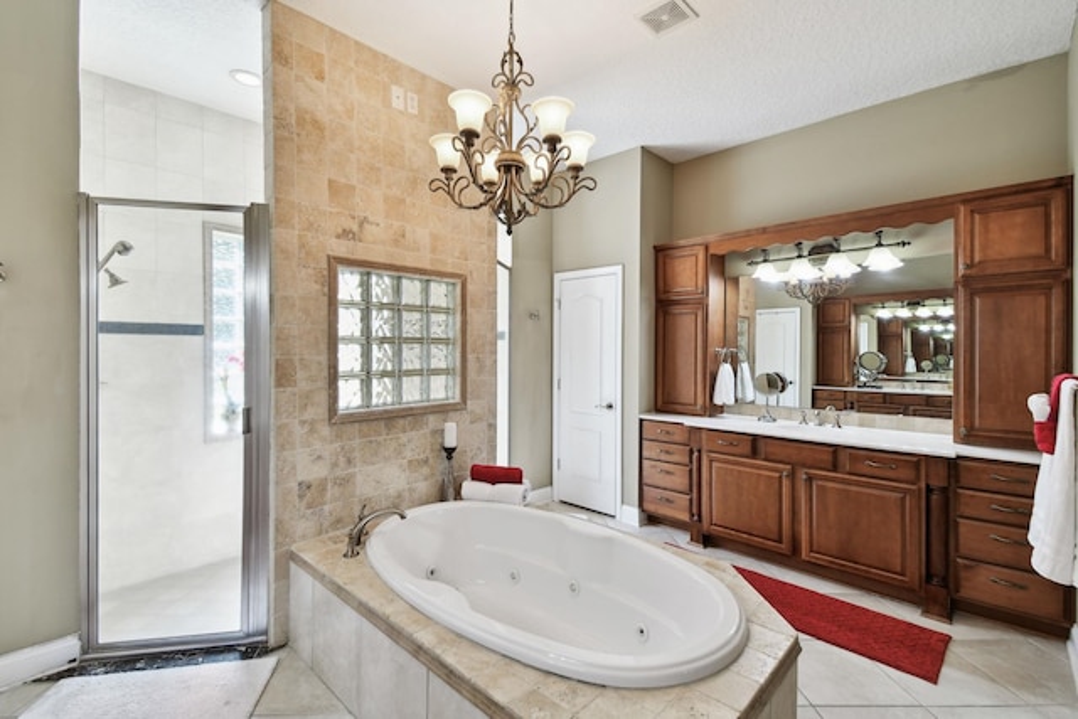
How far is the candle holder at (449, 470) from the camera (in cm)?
281.2
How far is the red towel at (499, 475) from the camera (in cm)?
278.3
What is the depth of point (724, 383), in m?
3.691
